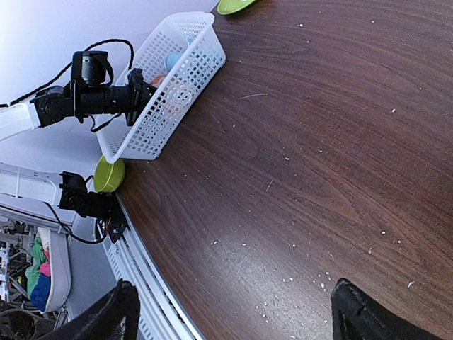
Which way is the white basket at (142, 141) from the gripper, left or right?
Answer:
left
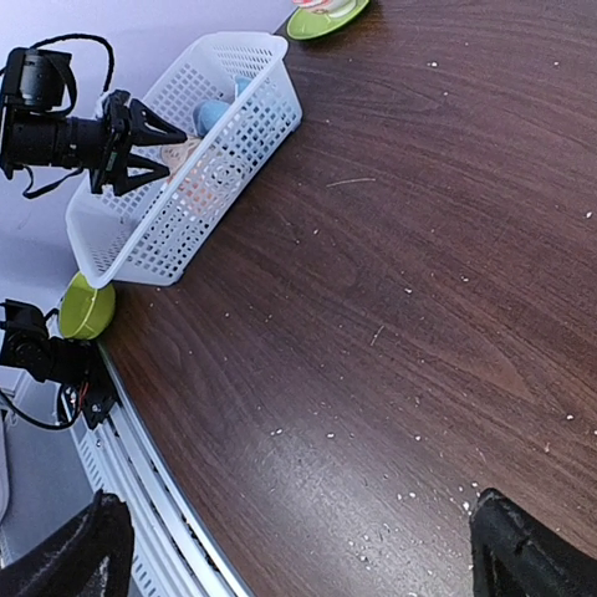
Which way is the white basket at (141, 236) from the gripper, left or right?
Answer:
left
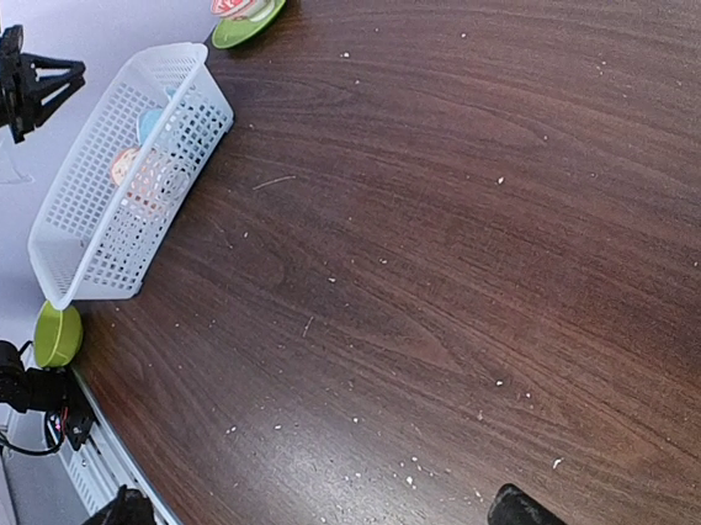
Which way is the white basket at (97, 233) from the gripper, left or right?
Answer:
left
